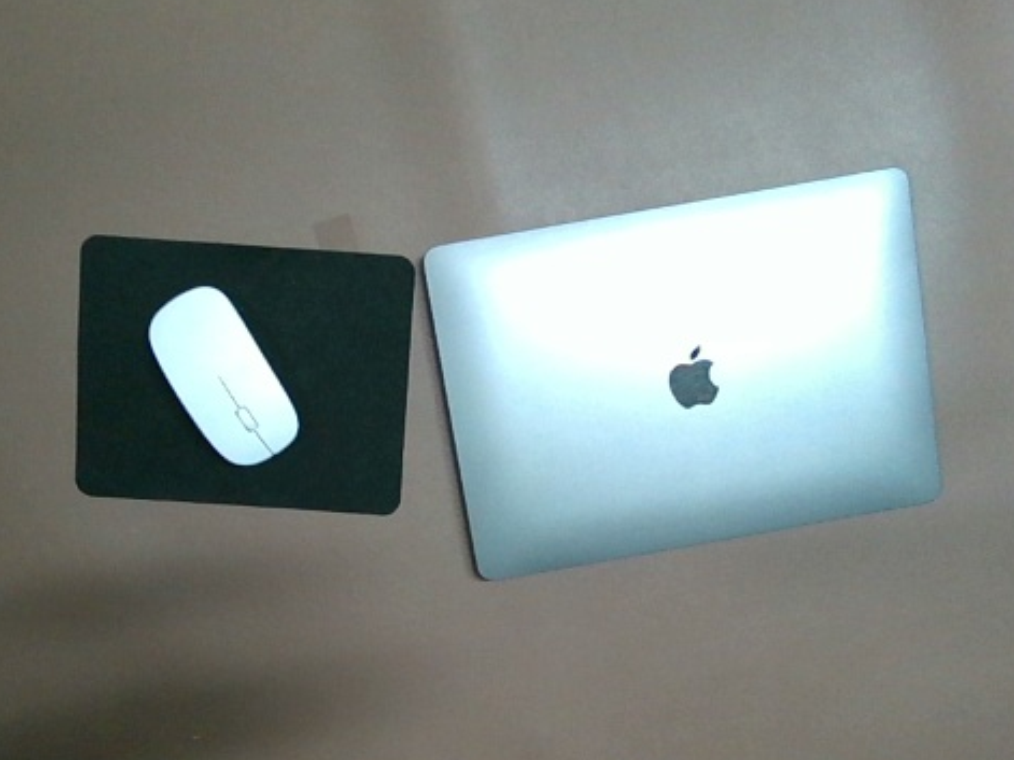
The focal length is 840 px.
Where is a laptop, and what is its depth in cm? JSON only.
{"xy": [685, 375], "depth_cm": 52.0}
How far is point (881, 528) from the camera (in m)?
0.539
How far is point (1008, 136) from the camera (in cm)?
51.2
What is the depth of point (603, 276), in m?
0.513
